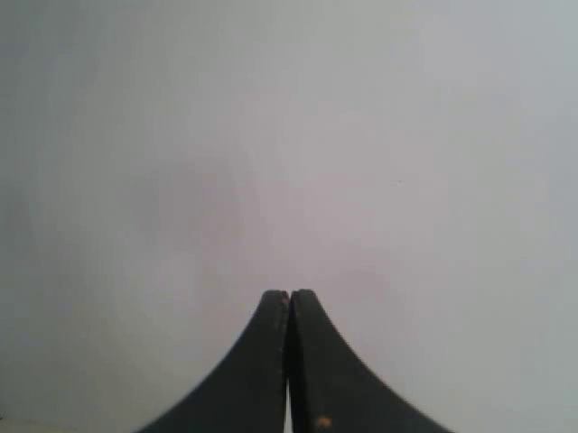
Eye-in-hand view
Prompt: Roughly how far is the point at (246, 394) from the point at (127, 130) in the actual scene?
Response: about 399 mm

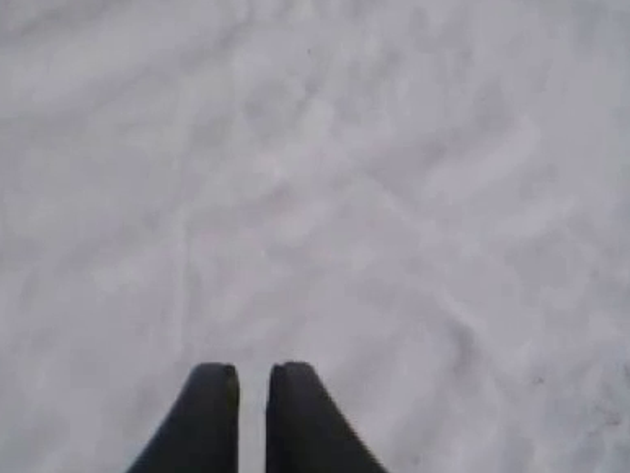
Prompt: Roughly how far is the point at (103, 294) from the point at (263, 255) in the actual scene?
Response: about 59 mm

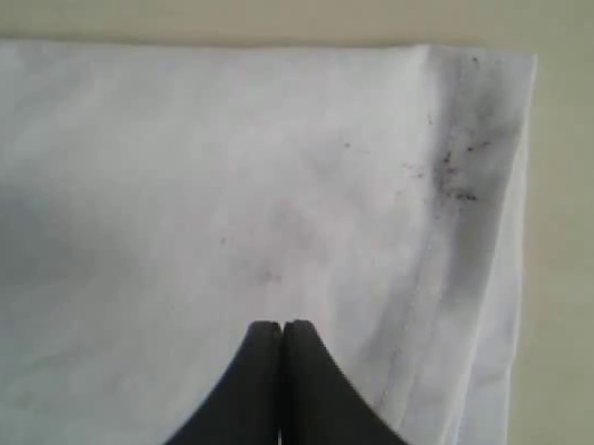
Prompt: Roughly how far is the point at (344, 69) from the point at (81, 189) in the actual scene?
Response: about 90 mm

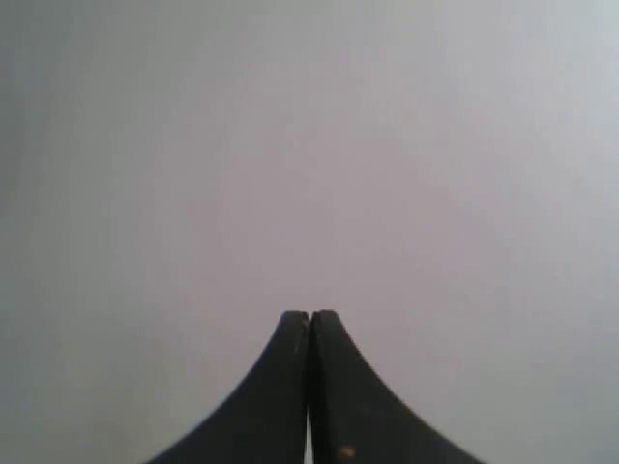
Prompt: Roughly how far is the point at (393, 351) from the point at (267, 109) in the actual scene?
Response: about 217 mm

